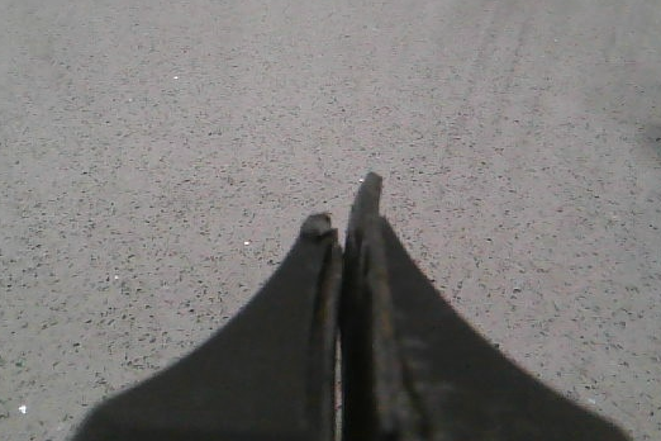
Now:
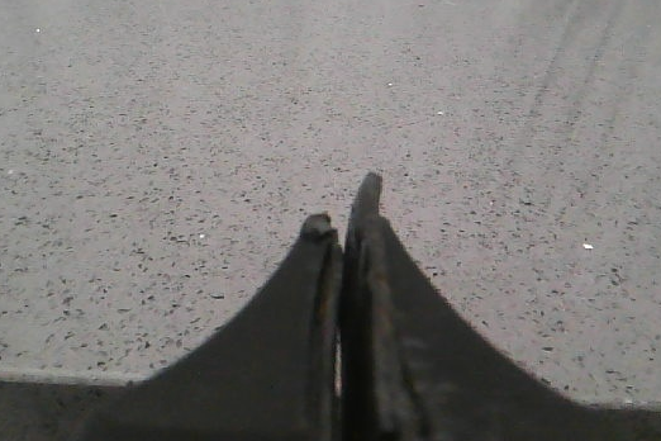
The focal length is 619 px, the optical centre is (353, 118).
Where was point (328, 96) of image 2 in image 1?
[261, 169]
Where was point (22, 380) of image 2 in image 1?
out of view
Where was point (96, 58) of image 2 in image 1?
[40, 147]
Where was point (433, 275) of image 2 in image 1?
hidden
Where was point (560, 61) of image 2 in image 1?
[473, 96]
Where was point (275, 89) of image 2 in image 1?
[212, 166]
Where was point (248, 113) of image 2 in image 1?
[188, 201]
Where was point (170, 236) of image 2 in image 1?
[127, 360]
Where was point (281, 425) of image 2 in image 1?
on the gripper
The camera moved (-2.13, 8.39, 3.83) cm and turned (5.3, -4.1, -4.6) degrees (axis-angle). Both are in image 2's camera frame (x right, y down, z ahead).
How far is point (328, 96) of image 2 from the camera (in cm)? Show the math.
In image 1: (261, 169)
Lens distortion: small
Without the rotation = (261, 169) rotated by (-5.3, 4.1, 4.6) degrees = (299, 221)
Shift in y = 221 − 96 = 125 px
Pixels from centre = 221 − 118 = 103 px
Depth = (focal length × move down − pixels from centre × move ahead) ÷ shift = (619 × 8.39 − 103 × 3.83) ÷ 125 = (5193.41 − 394.49) ÷ 125 = 4798.92 ÷ 125 = 38.4 cm
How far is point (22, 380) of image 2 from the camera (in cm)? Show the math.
In image 1: out of view, so can't triangulate
Estimated depth ≈ 18.2 cm
